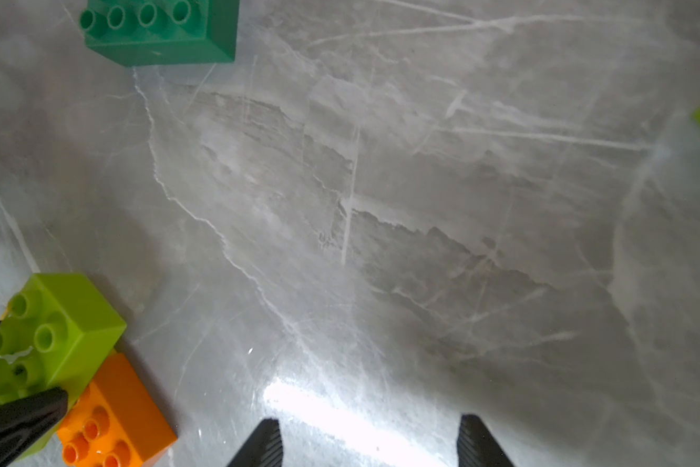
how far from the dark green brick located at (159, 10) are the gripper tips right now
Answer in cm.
About 16.6 cm from the dark green brick located at (159, 10).

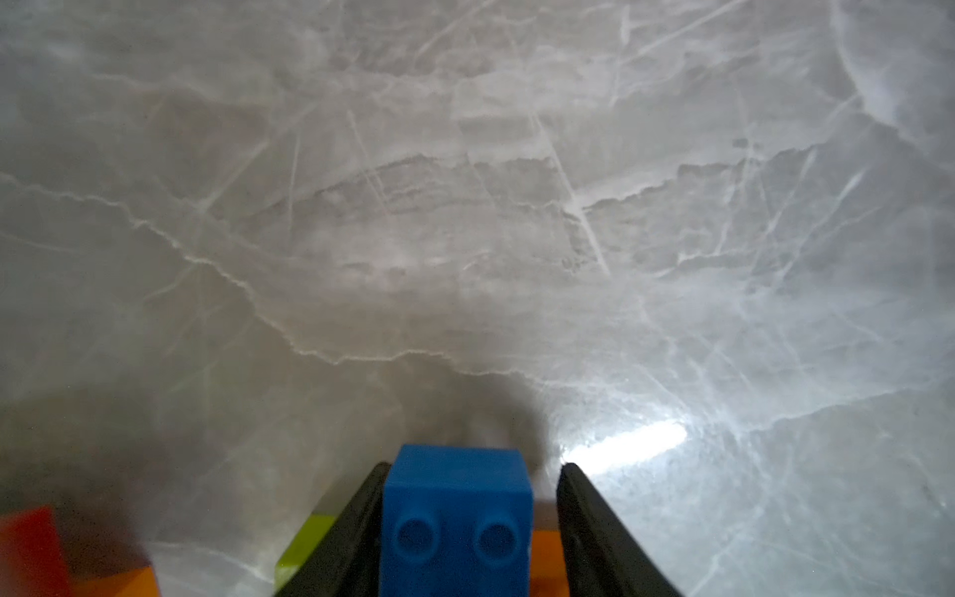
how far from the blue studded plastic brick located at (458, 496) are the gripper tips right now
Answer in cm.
About 2.8 cm from the blue studded plastic brick located at (458, 496).

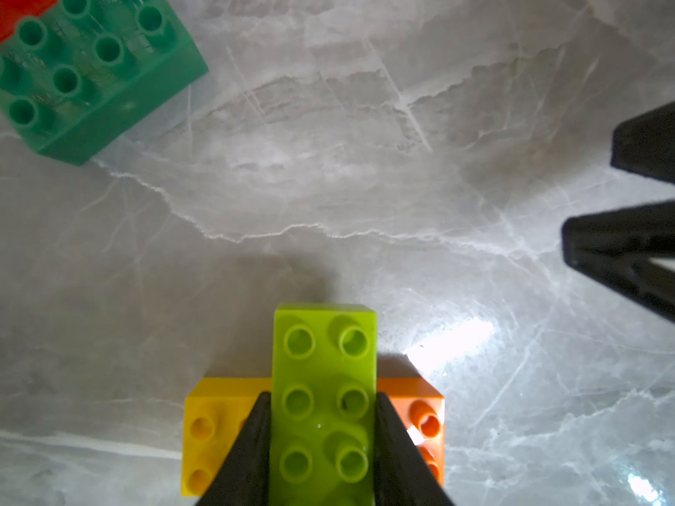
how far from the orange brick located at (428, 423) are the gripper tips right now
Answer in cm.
About 4.5 cm from the orange brick located at (428, 423).

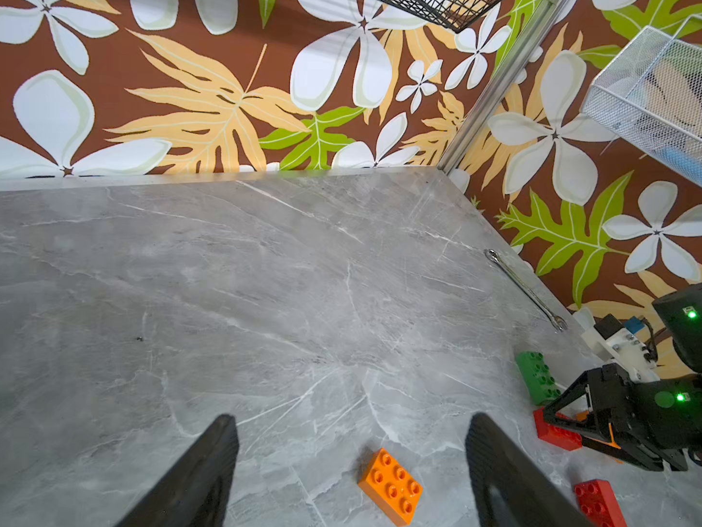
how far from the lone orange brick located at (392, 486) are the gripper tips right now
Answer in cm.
About 23.8 cm from the lone orange brick located at (392, 486).

